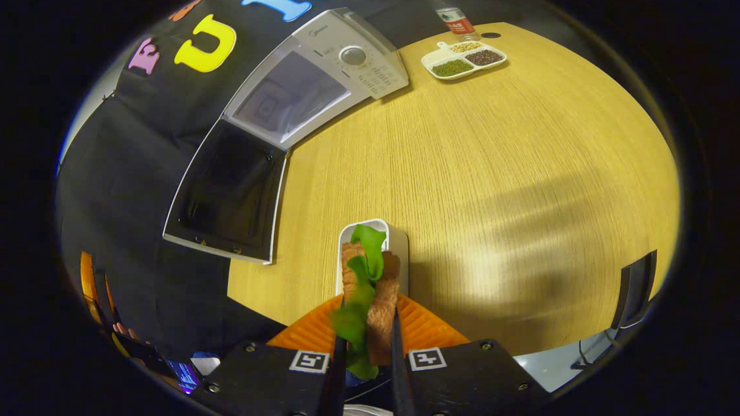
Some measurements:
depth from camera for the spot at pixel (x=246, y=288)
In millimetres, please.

Around 424mm

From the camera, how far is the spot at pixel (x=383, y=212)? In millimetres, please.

Around 267mm

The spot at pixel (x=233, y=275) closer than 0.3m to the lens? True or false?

False

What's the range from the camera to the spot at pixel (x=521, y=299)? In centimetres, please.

Around 13.4cm

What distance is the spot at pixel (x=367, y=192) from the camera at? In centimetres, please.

Around 29.9cm

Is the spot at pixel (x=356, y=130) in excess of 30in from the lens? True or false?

False

